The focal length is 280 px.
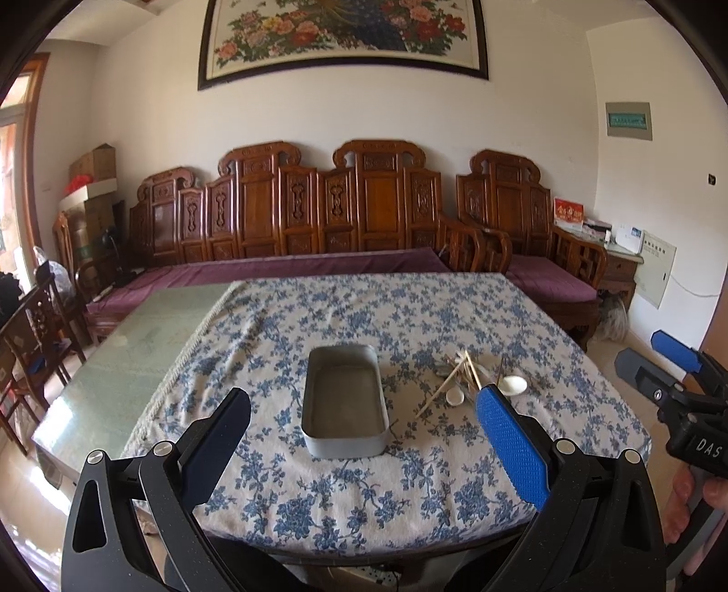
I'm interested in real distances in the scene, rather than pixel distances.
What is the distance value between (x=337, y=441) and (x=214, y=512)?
0.21 metres

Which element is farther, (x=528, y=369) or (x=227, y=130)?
(x=227, y=130)

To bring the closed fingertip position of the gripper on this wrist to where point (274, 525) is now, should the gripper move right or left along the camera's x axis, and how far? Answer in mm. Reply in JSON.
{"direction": "left", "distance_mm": 112}

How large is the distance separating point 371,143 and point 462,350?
1.30 m

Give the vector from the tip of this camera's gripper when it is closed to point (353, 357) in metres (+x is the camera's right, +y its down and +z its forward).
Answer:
(-0.020, 0.055, 0.398)

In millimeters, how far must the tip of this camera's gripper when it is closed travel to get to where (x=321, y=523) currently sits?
275

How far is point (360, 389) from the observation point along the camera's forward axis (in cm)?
48.7

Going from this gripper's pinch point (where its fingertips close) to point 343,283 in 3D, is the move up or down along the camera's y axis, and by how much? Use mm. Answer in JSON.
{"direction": "up", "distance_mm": 117}

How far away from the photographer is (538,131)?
1.31 metres

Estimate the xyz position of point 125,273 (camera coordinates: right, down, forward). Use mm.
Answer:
(-1568, -240, 1333)

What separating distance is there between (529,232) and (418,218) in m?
0.75

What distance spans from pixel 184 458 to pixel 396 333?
1.957 feet

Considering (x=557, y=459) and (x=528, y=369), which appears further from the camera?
(x=528, y=369)

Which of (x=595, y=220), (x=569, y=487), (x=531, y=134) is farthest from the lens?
(x=595, y=220)

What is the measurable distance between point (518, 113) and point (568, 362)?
1663 millimetres

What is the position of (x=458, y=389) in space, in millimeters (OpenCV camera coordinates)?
(172, 144, 474)

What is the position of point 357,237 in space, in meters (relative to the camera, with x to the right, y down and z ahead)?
(-0.033, -0.400, 1.525)

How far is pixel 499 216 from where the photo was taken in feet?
4.92

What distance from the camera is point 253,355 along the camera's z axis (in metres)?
0.57

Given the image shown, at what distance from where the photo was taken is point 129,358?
532mm

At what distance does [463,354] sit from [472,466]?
0.24 meters

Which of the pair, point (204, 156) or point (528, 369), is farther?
point (204, 156)

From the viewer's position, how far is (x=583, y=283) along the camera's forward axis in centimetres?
113.5

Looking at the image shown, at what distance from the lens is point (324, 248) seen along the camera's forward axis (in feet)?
5.05

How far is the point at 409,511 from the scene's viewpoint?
28.6 centimetres

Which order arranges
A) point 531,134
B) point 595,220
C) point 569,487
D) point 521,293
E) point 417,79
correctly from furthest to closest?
point 595,220 → point 531,134 → point 417,79 → point 521,293 → point 569,487

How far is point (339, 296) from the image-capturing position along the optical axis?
812 millimetres
